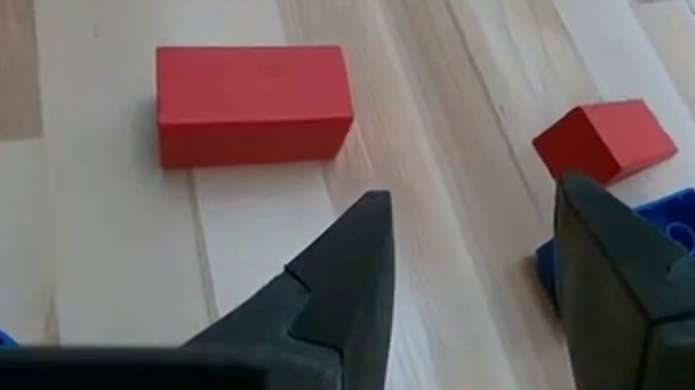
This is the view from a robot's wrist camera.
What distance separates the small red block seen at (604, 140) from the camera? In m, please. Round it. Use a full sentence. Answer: Looking through the camera, the small red block seen at (604, 140) is about 0.23 m away.
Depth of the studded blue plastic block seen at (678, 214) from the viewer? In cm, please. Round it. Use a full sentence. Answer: The estimated depth of the studded blue plastic block seen at (678, 214) from the camera is 23 cm.
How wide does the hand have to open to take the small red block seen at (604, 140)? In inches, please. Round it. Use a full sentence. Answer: The true width of the small red block seen at (604, 140) is 1 in.
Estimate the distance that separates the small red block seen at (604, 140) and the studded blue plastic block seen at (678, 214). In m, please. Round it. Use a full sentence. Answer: The direct distance between the small red block seen at (604, 140) and the studded blue plastic block seen at (678, 214) works out to 0.04 m.
